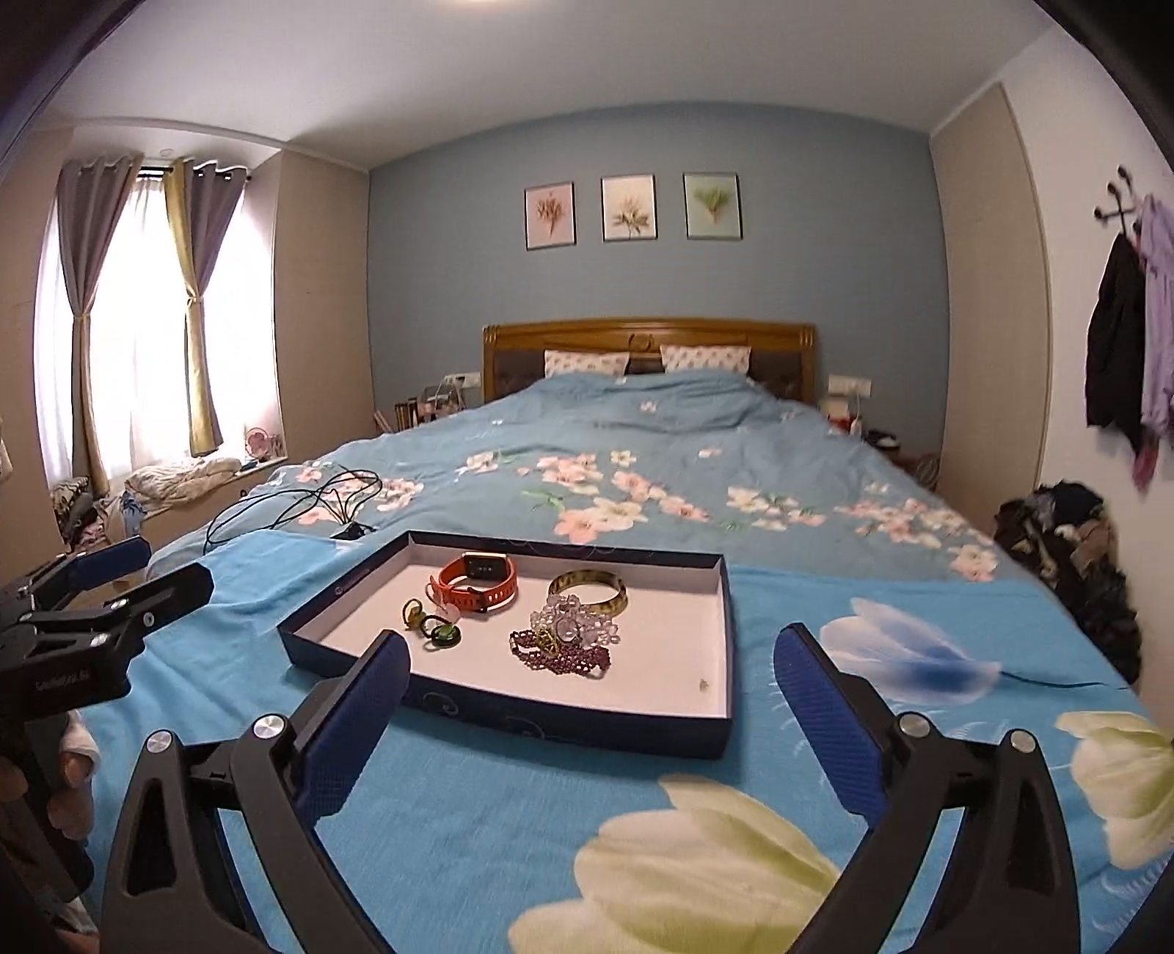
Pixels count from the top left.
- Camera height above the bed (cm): 19.6
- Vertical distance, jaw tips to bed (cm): 11.5
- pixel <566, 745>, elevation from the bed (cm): 0.0
